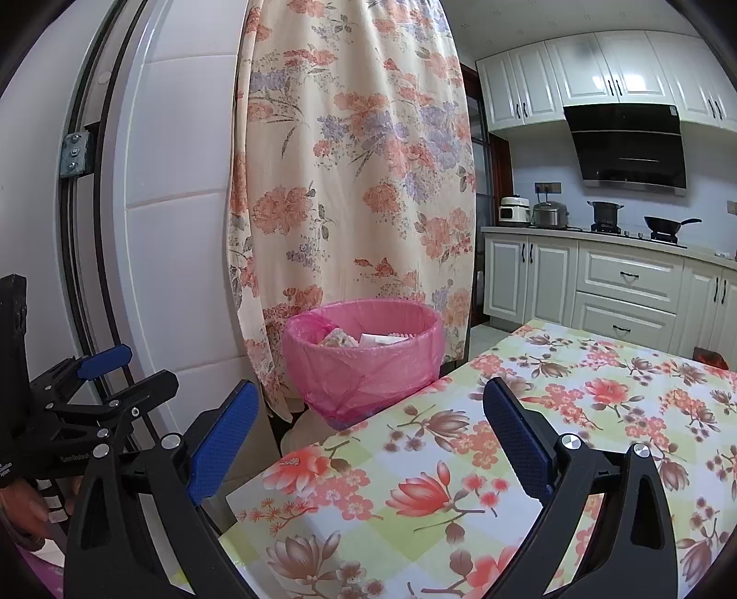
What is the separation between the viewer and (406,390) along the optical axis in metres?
0.357

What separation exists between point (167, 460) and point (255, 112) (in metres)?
0.573

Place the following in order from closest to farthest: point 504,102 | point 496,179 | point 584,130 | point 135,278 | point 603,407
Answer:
1. point 603,407
2. point 135,278
3. point 584,130
4. point 504,102
5. point 496,179

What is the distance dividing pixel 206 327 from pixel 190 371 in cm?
9.2

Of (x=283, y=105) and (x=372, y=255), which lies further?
(x=372, y=255)

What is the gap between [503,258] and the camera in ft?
6.181

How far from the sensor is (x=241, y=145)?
1.333ft

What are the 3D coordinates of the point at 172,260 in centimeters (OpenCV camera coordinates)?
(-33.2, -7.4, 39.0)

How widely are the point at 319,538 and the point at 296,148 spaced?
1.890ft

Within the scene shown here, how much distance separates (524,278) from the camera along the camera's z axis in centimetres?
176.8

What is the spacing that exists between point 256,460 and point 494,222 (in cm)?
237.4

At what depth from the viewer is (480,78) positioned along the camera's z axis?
1.713 meters

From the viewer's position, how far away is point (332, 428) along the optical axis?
0.361 meters

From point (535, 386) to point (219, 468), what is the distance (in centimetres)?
38.6

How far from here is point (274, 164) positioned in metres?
0.461

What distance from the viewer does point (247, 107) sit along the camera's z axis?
1.296 ft

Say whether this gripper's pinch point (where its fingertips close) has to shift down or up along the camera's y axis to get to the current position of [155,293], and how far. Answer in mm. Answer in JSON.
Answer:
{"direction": "up", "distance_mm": 56}

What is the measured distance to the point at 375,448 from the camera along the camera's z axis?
10.61 inches

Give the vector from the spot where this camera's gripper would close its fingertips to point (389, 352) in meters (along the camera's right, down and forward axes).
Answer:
(0.021, 0.020, 0.202)

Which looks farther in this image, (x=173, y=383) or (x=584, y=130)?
(x=584, y=130)

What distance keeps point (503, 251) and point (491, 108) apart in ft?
4.043

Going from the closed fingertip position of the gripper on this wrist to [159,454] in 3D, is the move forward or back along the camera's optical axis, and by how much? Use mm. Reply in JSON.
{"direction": "back", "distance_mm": 73}

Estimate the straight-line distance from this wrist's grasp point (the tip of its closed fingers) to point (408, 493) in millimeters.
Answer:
154

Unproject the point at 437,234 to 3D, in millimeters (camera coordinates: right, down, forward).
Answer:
(174, -182, 706)

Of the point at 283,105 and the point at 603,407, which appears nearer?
the point at 603,407

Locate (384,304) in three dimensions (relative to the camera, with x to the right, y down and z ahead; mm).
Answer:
(26, -1, 535)

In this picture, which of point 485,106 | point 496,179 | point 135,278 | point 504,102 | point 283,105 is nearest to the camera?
point 135,278
